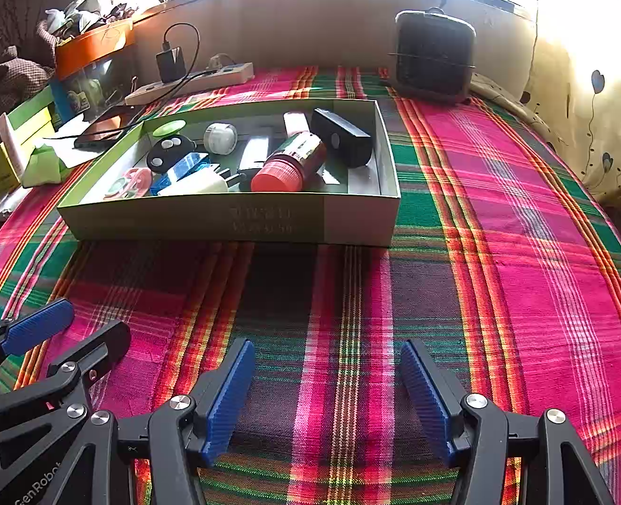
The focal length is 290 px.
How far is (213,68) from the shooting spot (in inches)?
17.17

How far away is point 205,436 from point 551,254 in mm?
223

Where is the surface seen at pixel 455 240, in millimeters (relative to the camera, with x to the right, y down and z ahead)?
(89, -8, 163)

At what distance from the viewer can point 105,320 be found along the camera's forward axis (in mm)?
137

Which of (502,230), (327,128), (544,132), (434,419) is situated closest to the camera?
(434,419)

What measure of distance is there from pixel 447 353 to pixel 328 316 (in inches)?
2.34

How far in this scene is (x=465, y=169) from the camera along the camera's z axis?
22.0 cm

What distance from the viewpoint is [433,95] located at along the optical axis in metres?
0.336

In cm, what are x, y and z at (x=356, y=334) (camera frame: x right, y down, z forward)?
(2.1, 3.7, 12.8)

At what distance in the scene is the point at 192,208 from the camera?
0.151 metres

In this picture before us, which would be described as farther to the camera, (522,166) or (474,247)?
(522,166)

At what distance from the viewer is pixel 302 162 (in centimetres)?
17.6

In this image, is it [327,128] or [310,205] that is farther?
[327,128]

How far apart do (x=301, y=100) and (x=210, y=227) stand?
0.152 metres

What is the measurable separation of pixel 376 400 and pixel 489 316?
75 mm

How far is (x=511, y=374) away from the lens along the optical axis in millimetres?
105

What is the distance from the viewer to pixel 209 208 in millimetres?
150

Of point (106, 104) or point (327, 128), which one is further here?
point (106, 104)

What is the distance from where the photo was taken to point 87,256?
0.173 meters

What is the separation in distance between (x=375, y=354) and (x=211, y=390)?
0.073 metres

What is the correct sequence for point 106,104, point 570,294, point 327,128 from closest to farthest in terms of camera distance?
point 570,294 < point 327,128 < point 106,104

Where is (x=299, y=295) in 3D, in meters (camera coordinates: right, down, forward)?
(-0.005, 0.022, 0.144)
